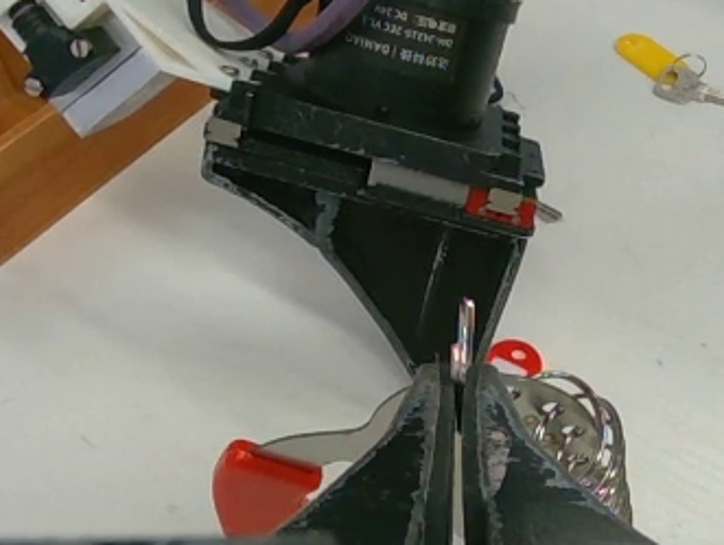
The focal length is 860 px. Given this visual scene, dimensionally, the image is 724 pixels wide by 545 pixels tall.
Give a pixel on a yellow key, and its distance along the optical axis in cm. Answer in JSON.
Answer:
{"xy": [639, 55], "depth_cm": 44.6}

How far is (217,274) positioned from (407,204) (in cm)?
14.6

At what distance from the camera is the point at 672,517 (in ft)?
0.908

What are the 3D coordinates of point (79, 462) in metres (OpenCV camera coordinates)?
(-0.098, 0.067, 0.314)

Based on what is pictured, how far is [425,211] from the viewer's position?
9.54 inches

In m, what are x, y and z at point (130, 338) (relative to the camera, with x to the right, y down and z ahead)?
(-0.090, 0.026, 0.349)

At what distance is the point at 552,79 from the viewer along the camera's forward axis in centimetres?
44.1

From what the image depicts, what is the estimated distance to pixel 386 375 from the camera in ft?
1.069

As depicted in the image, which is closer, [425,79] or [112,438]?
[425,79]

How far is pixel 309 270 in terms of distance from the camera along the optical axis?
365 millimetres

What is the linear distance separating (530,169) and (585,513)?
0.176m

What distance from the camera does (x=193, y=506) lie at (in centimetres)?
29.8

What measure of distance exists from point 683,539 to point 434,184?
0.145 m

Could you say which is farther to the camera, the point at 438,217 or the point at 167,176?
the point at 167,176

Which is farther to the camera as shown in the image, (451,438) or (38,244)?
(38,244)

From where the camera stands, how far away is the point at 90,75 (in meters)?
0.260

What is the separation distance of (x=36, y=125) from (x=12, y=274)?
63 millimetres

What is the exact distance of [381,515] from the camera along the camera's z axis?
0.084m
